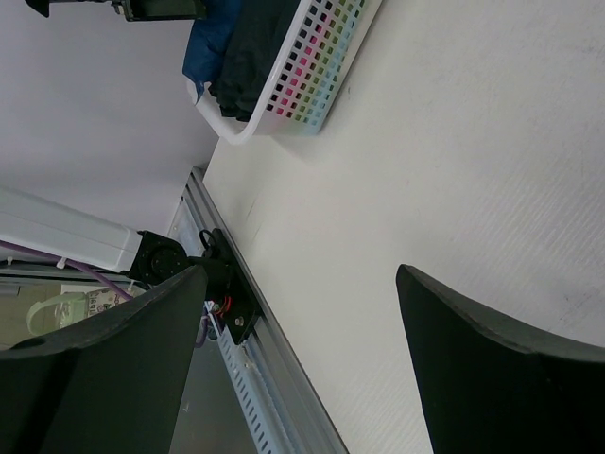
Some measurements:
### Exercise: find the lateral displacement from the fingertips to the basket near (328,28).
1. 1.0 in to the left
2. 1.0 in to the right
2

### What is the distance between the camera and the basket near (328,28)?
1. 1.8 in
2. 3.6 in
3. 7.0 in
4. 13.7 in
4

